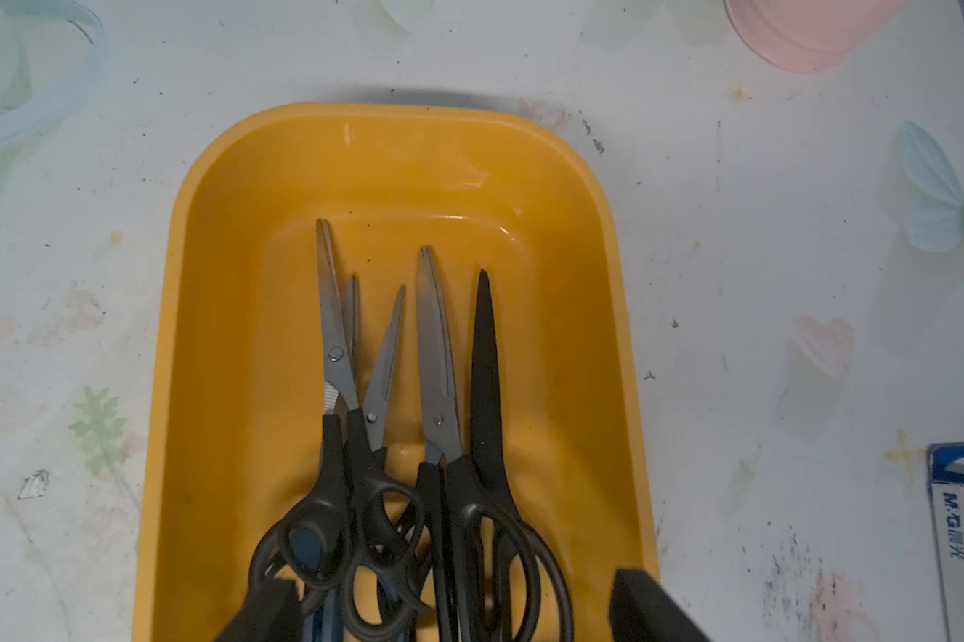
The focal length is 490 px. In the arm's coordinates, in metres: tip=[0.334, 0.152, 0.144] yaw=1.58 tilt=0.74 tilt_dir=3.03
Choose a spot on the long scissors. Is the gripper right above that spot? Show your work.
Long scissors: pixel (467, 493)
Going straight down, the gripper lands at: (416, 526)
Gap right in the picture ≈ 0.022 m
Gap up in the picture ≈ 0.011 m
Picture right, in the arm's axes = (cos(yaw), sin(yaw)) = (cos(1.58), sin(1.58)) = (-0.009, 1.000)
Picture up, in the arm's axes = (-sin(yaw), cos(yaw)) = (-1.000, -0.009)
Move = gap right · picture right + gap up · picture up = 0.022 · (-0.009, 1.000) + 0.011 · (-1.000, -0.009) = (-0.011, 0.022) m
Target = tip + move = (0.334, 0.152) + (-0.011, 0.022) = (0.323, 0.174) m
Distance to move = √((-0.011)² + 0.022²) = 0.025 m
Lined up (within 0.02 m)? 0.025 ≥ 0.02, so no
